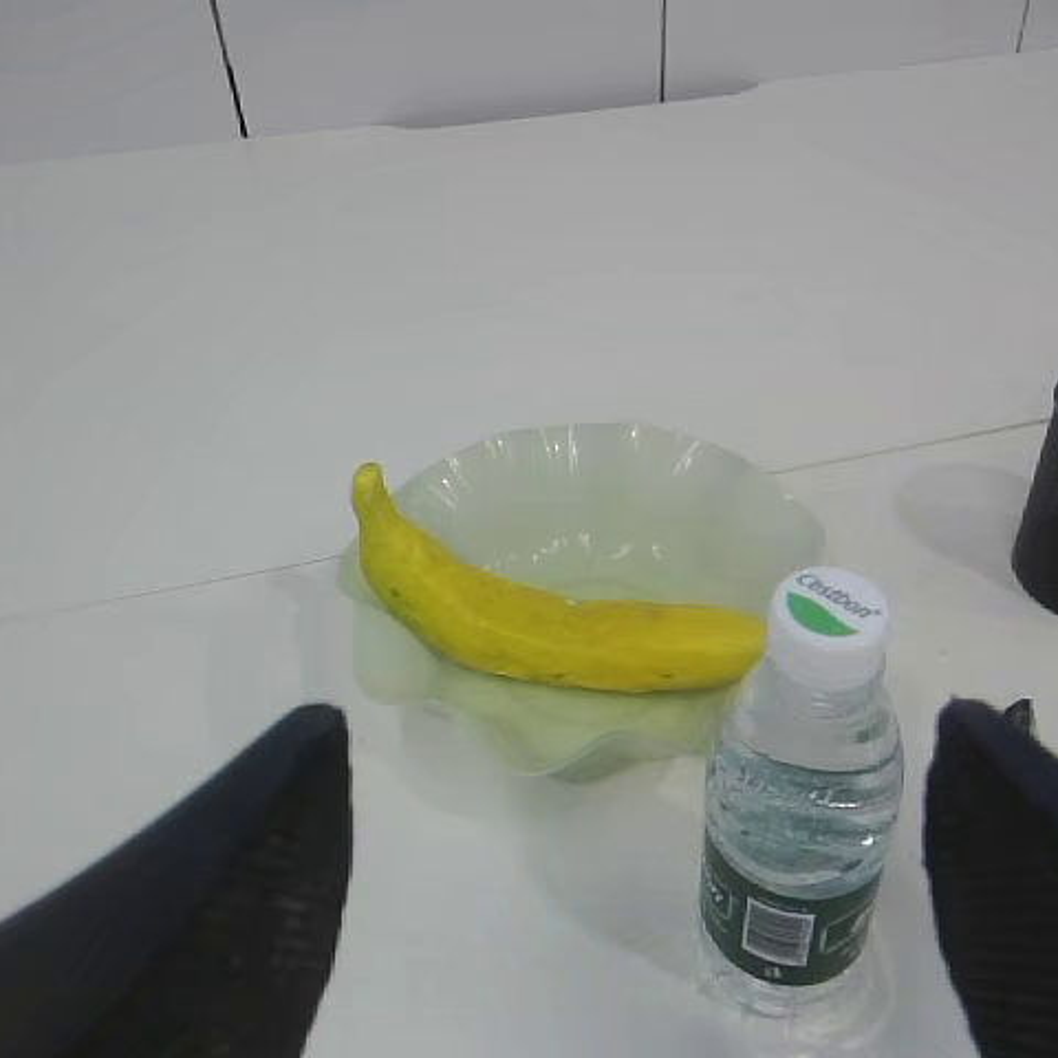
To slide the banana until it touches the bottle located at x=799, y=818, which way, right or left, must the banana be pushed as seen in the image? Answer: Right.
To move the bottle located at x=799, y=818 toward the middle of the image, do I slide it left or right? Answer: Left.
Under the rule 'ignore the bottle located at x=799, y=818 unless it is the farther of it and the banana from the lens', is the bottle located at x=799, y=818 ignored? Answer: Yes.
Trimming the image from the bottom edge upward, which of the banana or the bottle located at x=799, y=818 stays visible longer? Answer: The banana.
